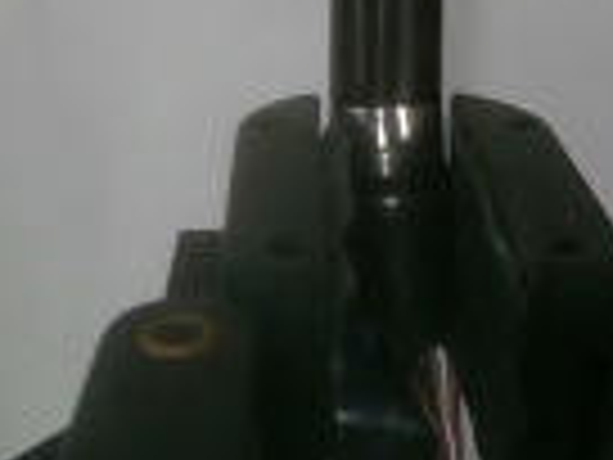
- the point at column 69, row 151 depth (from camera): 20 centimeters
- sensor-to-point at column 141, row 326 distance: 7 centimeters
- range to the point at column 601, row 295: 7 centimeters
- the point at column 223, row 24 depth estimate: 21 centimeters
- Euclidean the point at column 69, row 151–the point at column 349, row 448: 12 centimeters
